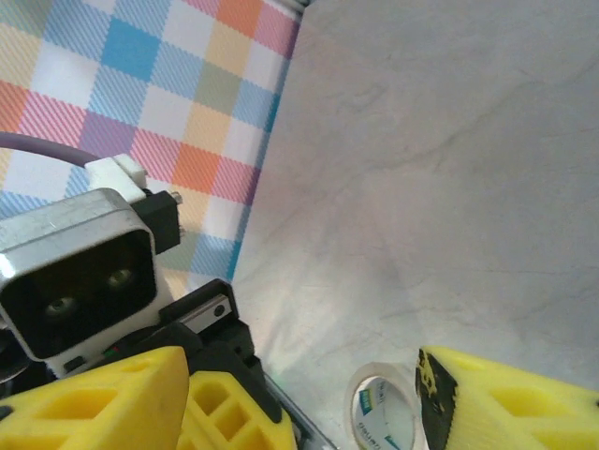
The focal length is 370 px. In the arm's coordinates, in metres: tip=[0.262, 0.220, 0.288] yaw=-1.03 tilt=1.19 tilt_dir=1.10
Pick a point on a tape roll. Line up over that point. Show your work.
Tape roll: pixel (384, 421)
Going straight down, the gripper lands: right of the picture
Error right in the picture ~ -0.221 m
Error up in the picture ~ -0.028 m
Picture right, in the arm's axes = (cos(yaw), sin(yaw)) = (cos(-1.03), sin(-1.03)) = (0.515, -0.857)
Picture up, in the arm's axes = (-sin(yaw), cos(yaw)) = (0.857, 0.515)
Move = error right * picture right + error up * picture up = -0.221 * (0.515, -0.857) + (-0.028) * (0.857, 0.515) = (-0.138, 0.175) m
New position = tip + move = (0.262, 0.220) + (-0.138, 0.175) = (0.124, 0.395) m
Length of the move = sqrt((-0.138)**2 + 0.175**2) = 0.223 m
Already lined up (within 0.02 m)? 0.223 >= 0.02, so no
